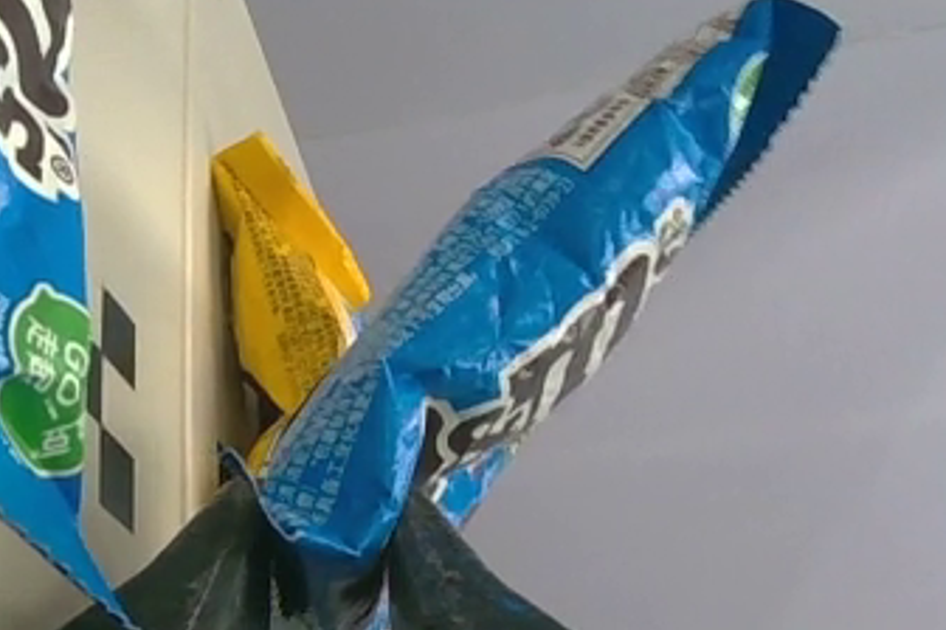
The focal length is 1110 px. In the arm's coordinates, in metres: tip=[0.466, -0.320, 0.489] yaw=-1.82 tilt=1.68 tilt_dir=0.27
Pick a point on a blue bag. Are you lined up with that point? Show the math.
Blue bag: at (536, 282)
Going straight down, the gripper lands at: (325, 512)
Gap right in the picture ≈ -0.024 m, ignoring height (the point only appears right of the landing spot because of the viewpoint)
Gap up in the picture ≈ 0.002 m
Picture right, in the arm's axes = (cos(yaw), sin(yaw)) = (cos(-1.82), sin(-1.82)) = (-0.247, -0.969)
Picture up, in the arm's axes = (-sin(yaw), cos(yaw)) = (0.969, -0.247)
Move = gap right × picture right + gap up × picture up = -0.024 × (-0.247, -0.969) + 0.002 × (0.969, -0.247) = (0.008, 0.023) m
Goal = tip + move = (0.466, -0.320) + (0.008, 0.023) = (0.474, -0.297) m
Length of the move = √(0.008² + 0.023²) = 0.024 m
Lined up (within 0.02 m)? 0.024 ≥ 0.02, so no
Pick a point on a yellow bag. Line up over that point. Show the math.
Yellow bag: at (297, 277)
Going straight down, the gripper lands at: (325, 512)
Gap right in the picture ≈ -0.009 m
Gap up in the picture ≈ 0.093 m
Picture right, in the arm's axes = (cos(yaw), sin(yaw)) = (cos(-1.82), sin(-1.82)) = (-0.247, -0.969)
Picture up, in the arm's axes = (-sin(yaw), cos(yaw)) = (0.969, -0.247)
Move = gap right × picture right + gap up × picture up = -0.009 × (-0.247, -0.969) + 0.093 × (0.969, -0.247) = (0.092, -0.014) m
Goal = tip + move = (0.466, -0.320) + (0.092, -0.014) = (0.558, -0.334) m
Length of the move = √(0.092² + (-0.014)²) = 0.093 m
Lined up already (within 0.02 m)? 0.093 ≥ 0.02, so no
